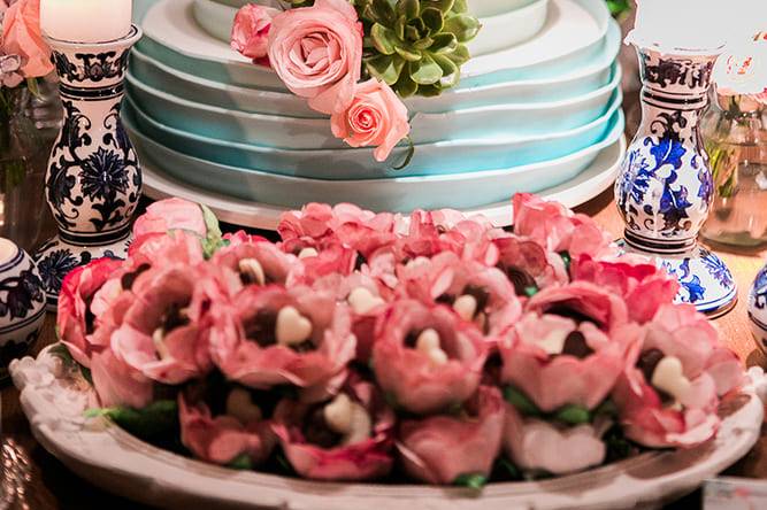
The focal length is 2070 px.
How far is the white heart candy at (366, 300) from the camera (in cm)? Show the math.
Endpoints: (347, 301), (384, 301)
Real size ~ 2.2 cm
Size in the image = 384 - 347 = 37 px
Depth = focal length * real size / size in the image = 2070 * 2.2 / 37 = 123.1 cm
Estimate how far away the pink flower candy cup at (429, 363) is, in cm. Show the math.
Endpoints: (370, 355), (487, 355)
Real size ~ 6.5 cm
Size in the image = 487 - 370 = 117 px
Depth = focal length * real size / size in the image = 2070 * 6.5 / 117 = 115.0 cm
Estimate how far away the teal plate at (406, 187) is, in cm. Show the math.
Endpoints: (145, 162), (623, 152)
Real size ~ 35.8 cm
Size in the image = sqrt((623 - 145)**2 + (162 - 152)**2) = 478 px
Depth = focal length * real size / size in the image = 2070 * 35.8 / 478 = 155.0 cm
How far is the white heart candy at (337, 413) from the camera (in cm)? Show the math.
Endpoints: (341, 392), (341, 433)
Real size ~ 2.3 cm
Size in the image = 433 - 392 = 41 px
Depth = focal length * real size / size in the image = 2070 * 2.3 / 41 = 116.1 cm
